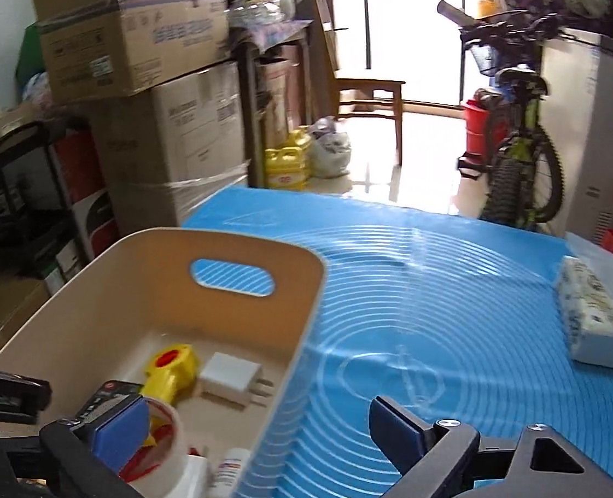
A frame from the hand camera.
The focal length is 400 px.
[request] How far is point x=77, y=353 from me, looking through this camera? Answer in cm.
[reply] Around 29.6 cm.
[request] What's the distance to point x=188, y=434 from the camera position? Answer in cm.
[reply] Around 30.0 cm.
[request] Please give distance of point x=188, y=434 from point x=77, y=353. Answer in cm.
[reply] Around 11.7 cm.
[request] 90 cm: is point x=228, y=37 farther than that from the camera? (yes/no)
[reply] Yes.
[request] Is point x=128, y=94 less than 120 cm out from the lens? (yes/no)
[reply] Yes.
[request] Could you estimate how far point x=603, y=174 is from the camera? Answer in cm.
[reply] Around 113.4 cm.
